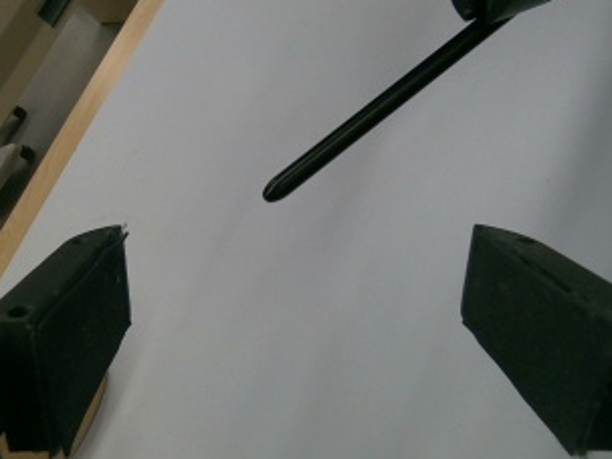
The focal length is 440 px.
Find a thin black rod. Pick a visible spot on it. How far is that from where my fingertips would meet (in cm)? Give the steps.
Where the fingertips would meet: at (291, 249), depth ≈ 11.2 cm
Thin black rod: at (477, 31), depth ≈ 11.1 cm
Ahead = object depth - fingertip depth = 11.1 - 11.2 = -0.1 cm
Right of the fingertips ≈ 4.7 cm
Down from the fingertips ≈ -5.5 cm
Total distance = sqrt(ahead^2 + right^2 + down^2) = sqrt((-0.1)^2 + 4.7^2 + (-5.5)^2) = 7.2 cm
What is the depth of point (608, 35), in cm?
20.8
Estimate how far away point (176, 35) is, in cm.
42.0
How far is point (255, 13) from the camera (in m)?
0.37
